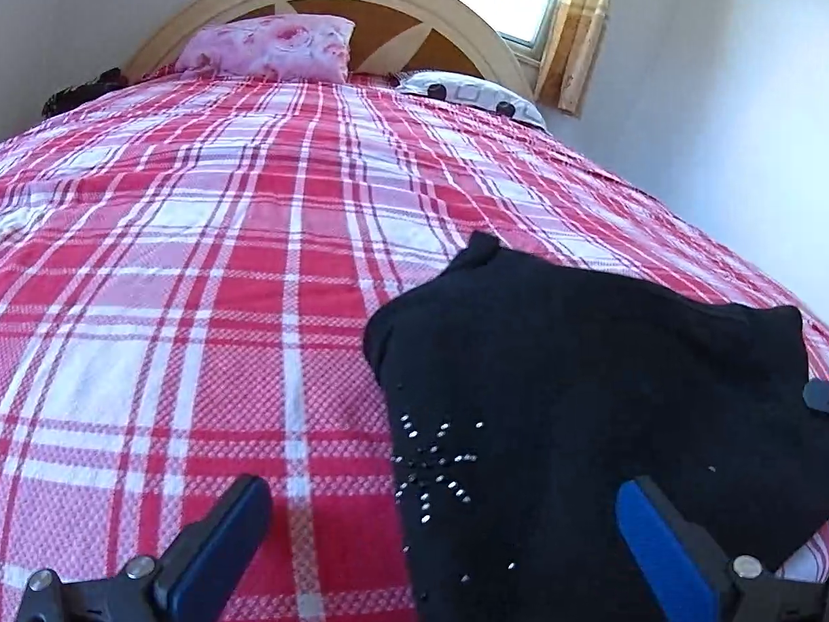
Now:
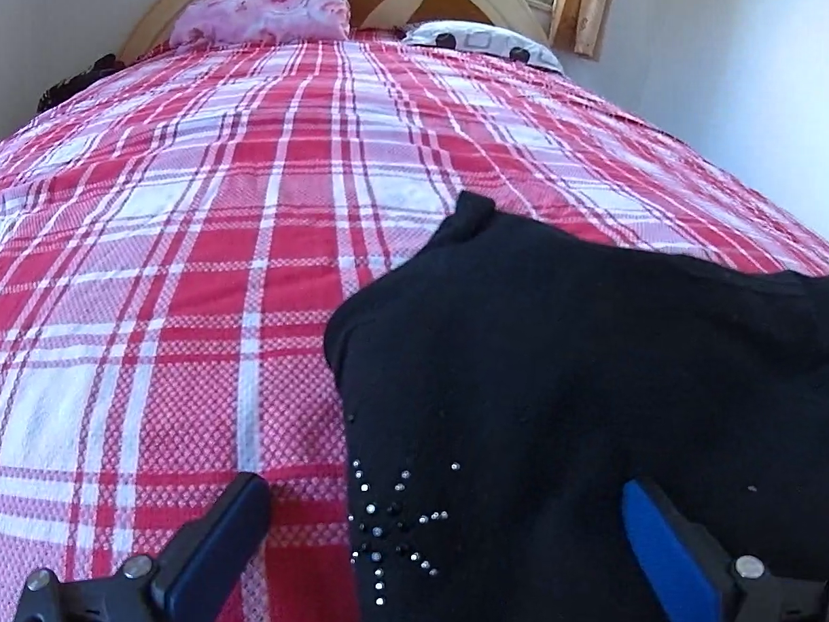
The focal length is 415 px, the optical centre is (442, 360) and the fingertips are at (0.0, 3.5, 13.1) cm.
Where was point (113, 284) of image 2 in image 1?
[157, 279]
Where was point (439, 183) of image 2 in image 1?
[437, 228]
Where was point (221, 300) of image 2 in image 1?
[262, 302]
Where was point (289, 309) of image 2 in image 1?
[323, 314]
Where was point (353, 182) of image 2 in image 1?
[365, 220]
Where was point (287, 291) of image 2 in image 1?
[318, 301]
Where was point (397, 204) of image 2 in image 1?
[403, 242]
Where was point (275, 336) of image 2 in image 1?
[312, 333]
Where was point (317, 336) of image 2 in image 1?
[348, 336]
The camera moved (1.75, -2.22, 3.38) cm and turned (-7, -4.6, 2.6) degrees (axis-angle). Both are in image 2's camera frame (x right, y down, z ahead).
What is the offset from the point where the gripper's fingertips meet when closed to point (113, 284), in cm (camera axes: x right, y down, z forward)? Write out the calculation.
Match in image 1: (157, 279)
Lens distortion: too large to triangulate
Estimated depth: about 14.6 cm
Right of the camera: about -15.3 cm
Down from the camera: about -3.5 cm
Offset = (right, down, depth) - fingertips = (-15.3, -3.5, 14.6) - (0.0, 3.5, 13.1) = (-15.3, -7.0, 1.5) cm
Between the fingers? no
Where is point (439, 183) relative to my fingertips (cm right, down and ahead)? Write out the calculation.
Match in image 1: (437, 228)
Lens distortion: small
With the camera's turn undone = (437, 228) rotated by (7, 4.6, -2.6) degrees = (463, 169)
Parallax in x = 463 - 439 = 24 px
Pixels from centre = 463 - 442 = 21 px
Depth = (focal length * move right - pixels from centre * move ahead) / parallax = (415 * 1.75 - 21 * 3.38) / 24 = (726.25 - 70.98) / 24 = 655.27 / 24 = 27.3 cm
Right of the camera: about -0.2 cm
Down from the camera: about -12.5 cm
Offset = (right, down, depth) - fingertips = (-0.2, -12.5, 27.3) - (0.0, 3.5, 13.1) = (-0.2, -16.0, 14.2) cm
Between the fingers? no
